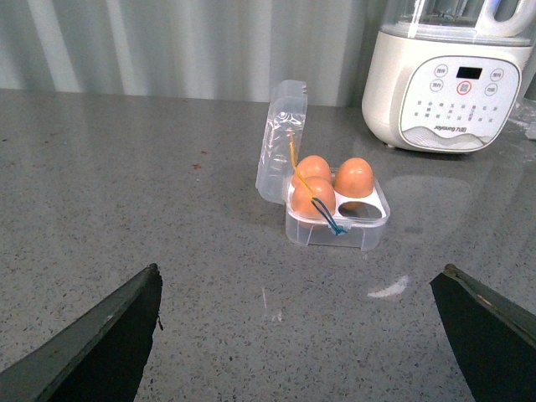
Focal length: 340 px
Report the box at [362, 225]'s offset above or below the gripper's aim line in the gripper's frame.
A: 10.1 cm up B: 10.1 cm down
B
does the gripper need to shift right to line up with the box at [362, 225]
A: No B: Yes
B
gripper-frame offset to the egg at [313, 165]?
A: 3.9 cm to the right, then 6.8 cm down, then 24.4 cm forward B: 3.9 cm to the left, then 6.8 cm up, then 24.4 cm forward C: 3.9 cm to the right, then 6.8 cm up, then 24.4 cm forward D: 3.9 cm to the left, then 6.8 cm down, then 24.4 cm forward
A
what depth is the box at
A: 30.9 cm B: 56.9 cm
A
